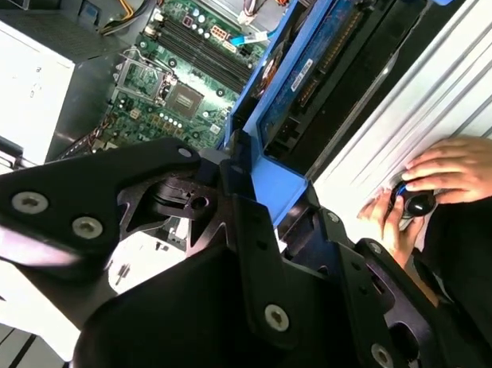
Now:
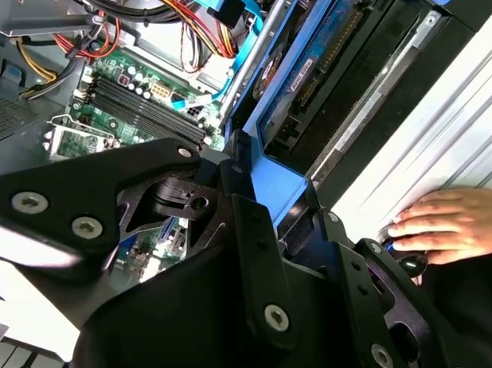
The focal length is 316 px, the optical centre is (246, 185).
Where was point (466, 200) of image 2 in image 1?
[471, 146]
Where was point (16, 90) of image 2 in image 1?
[91, 28]
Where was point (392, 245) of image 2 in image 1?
[405, 187]
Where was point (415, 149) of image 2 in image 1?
[430, 99]
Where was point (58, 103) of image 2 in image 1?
[125, 43]
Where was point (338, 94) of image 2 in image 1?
moved
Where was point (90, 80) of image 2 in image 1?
[161, 18]
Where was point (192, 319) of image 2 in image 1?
on the gripper
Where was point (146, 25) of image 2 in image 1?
out of view
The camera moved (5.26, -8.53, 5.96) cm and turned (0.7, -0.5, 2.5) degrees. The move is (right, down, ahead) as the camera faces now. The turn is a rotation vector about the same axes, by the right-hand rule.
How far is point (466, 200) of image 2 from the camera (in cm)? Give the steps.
In image 1: (471, 146)
Lens distortion: small
With the camera's turn undone = (471, 146) rotated by (-0.7, 0.5, -2.5) degrees = (473, 140)
Shift in y = 140 - 200 = -60 px
Pixels from centre = 140 - 185 = -45 px
Depth = (focal length * move down - pixels from centre * move ahead) / shift = (316 * (-8.53) - (-45) * 5.96) / (-60) = (-2695.48 - (-268.2)) / (-60) = -2427.28 / (-60) = 40.5 cm
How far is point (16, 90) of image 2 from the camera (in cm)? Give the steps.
In image 1: (91, 28)
Lens distortion: small
With the camera's turn undone = (91, 28) rotated by (-0.7, 0.5, -2.5) degrees = (89, 40)
Shift in x = 89 - 16 = 73 px
Pixels from centre = 89 - 246 = -157 px
Depth = (focal length * move right - pixels from centre * move ahead) / shift = (316 * 5.26 - (-157) * 5.96) / 73 = (1662.16 - (-935.72)) / 73 = 2597.88 / 73 = 35.6 cm
